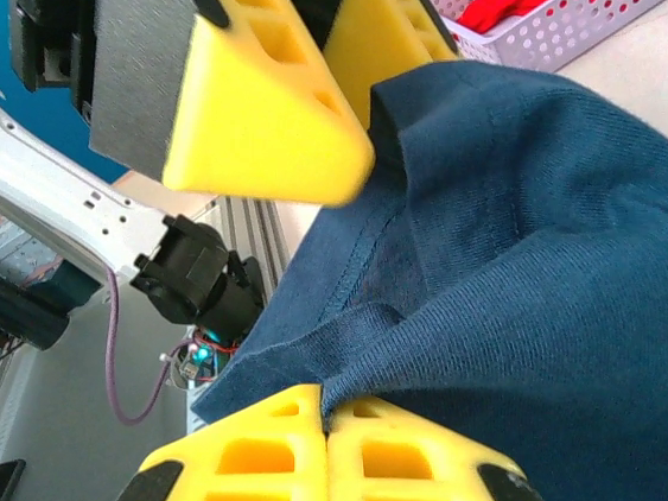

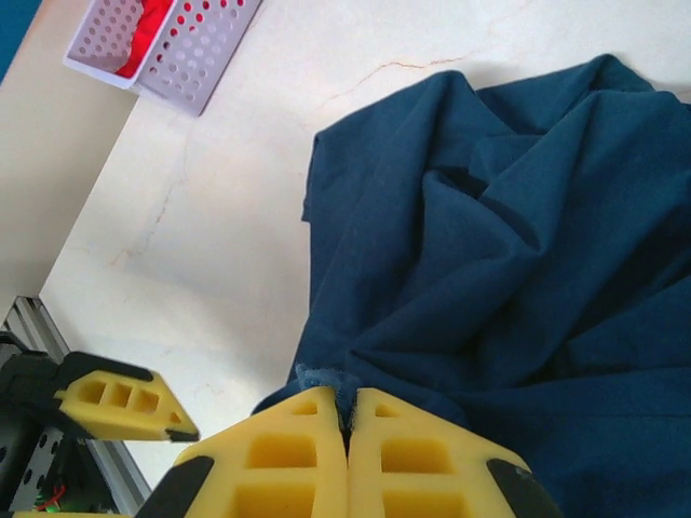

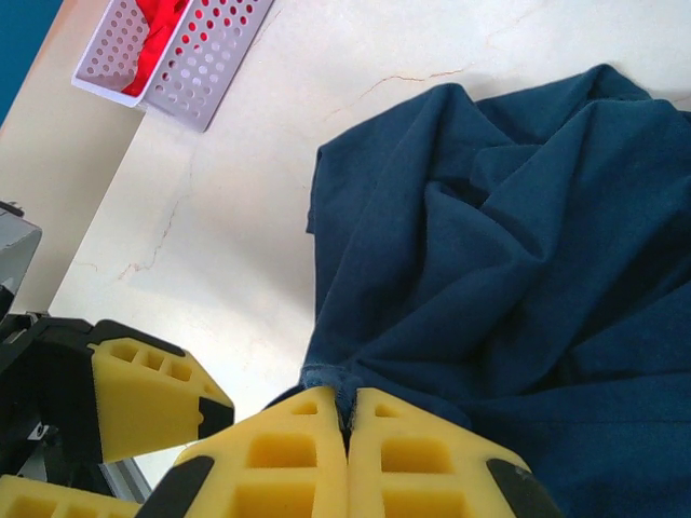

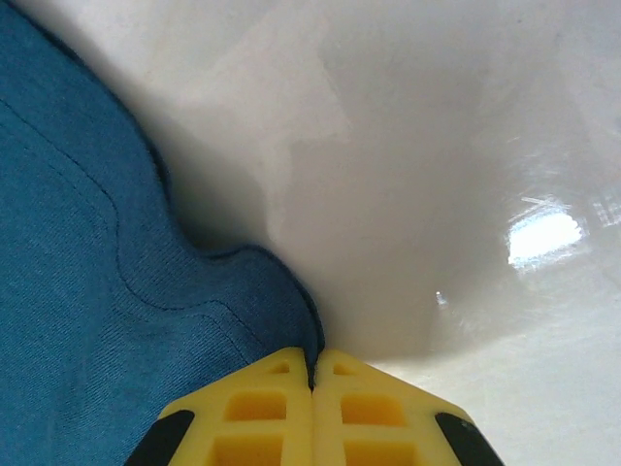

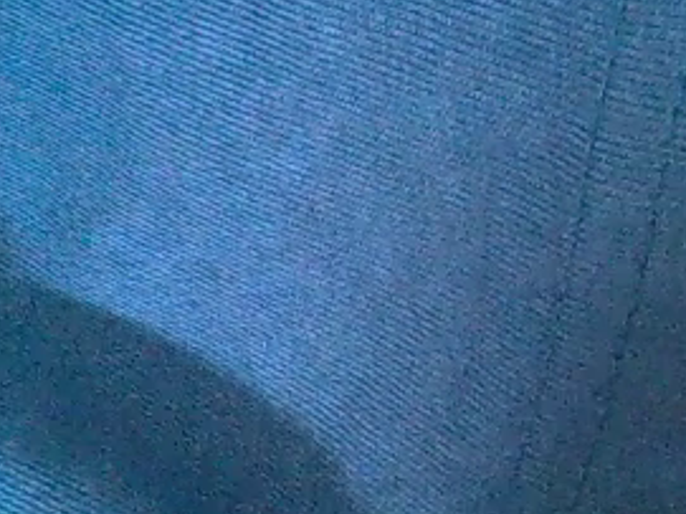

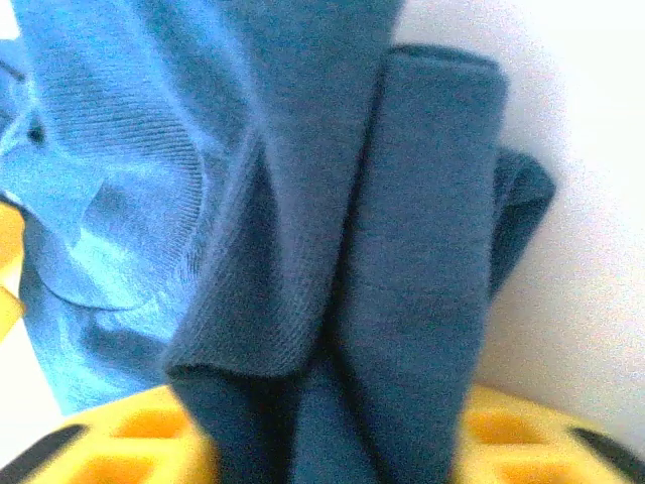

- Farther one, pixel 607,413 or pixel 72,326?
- pixel 72,326
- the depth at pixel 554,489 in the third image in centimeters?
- 18.1 cm
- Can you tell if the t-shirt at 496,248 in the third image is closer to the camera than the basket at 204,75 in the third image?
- yes
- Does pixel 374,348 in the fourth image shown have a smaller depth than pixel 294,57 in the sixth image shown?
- no
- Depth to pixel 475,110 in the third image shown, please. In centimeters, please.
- 25.0 cm
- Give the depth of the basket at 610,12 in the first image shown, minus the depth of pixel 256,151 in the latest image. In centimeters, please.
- 41.4 cm
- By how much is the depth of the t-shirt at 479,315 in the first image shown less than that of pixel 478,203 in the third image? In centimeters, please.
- 15.7 cm
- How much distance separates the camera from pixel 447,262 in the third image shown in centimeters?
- 22.7 cm
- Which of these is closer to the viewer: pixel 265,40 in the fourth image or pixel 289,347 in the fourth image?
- pixel 265,40 in the fourth image
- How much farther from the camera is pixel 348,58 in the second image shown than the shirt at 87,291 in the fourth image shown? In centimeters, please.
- 26.8 cm
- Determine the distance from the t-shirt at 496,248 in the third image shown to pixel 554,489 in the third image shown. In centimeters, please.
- 10.7 cm
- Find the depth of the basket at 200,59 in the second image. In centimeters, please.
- 45.4 cm
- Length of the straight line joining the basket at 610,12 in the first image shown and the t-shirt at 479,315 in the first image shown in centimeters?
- 54.3 cm
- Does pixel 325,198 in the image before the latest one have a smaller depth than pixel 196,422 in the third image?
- yes
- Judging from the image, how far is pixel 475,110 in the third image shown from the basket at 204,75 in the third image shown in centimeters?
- 33.4 cm
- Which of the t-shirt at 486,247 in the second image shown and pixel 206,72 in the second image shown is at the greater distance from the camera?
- pixel 206,72 in the second image shown
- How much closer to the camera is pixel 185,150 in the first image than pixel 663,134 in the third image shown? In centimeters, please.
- 10.9 cm
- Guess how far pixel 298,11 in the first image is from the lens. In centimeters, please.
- 14.0 cm
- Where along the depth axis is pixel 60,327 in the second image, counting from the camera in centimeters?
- 53.7 cm
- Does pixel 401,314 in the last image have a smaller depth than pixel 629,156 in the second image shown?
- yes
